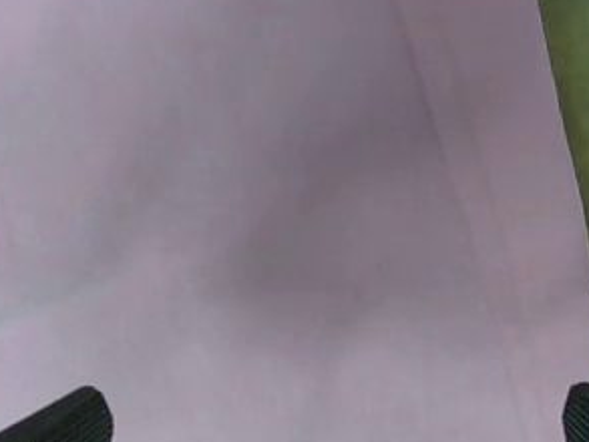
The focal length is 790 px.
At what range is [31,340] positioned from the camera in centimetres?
19.8

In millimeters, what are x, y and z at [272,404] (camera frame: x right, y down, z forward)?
(-5, 46, 196)

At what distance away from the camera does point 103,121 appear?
0.166 meters

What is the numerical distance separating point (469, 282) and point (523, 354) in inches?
0.94

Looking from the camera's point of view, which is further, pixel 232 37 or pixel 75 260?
pixel 75 260

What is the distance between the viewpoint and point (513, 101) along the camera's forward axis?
0.489 ft

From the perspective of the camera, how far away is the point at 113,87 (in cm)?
16.2

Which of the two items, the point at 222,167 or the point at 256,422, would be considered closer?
the point at 222,167

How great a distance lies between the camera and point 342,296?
177 mm

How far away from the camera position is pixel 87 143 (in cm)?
16.9

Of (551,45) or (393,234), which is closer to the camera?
(551,45)

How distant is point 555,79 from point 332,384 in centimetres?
8.9

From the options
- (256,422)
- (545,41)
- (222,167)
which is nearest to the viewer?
(545,41)

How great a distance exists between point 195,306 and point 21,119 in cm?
5.4

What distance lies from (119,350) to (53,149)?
5.3cm

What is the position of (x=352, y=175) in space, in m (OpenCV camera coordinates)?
(0.012, -0.009, 0.162)

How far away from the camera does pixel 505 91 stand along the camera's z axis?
14.9 centimetres

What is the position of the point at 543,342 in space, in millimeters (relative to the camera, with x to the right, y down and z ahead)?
(57, 28, 174)

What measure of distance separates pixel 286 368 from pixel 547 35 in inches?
3.80

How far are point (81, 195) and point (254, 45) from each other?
5.2 centimetres

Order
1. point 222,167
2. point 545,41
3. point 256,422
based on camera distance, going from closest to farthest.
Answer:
point 545,41
point 222,167
point 256,422

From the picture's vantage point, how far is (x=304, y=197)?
166 mm

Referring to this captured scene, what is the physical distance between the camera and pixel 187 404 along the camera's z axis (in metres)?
0.201
